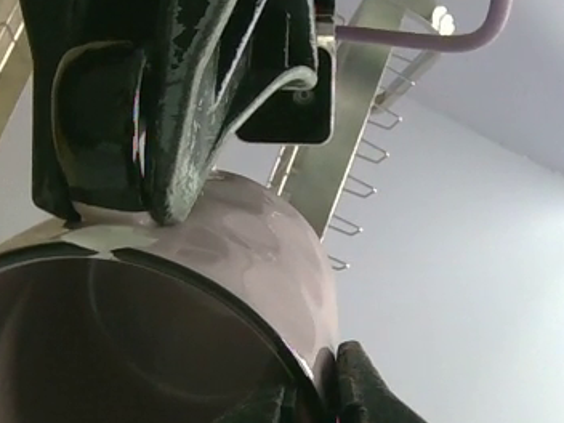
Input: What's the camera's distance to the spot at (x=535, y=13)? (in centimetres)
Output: Maybe 78cm.
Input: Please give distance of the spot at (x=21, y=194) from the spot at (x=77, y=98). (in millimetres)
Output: About 708mm apart.
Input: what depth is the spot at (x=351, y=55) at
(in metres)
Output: The camera is 0.45m from the spot at (x=351, y=55).
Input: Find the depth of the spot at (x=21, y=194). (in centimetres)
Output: Roughly 77cm from the viewpoint.
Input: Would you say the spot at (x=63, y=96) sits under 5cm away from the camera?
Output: no
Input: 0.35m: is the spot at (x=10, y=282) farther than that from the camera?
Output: no
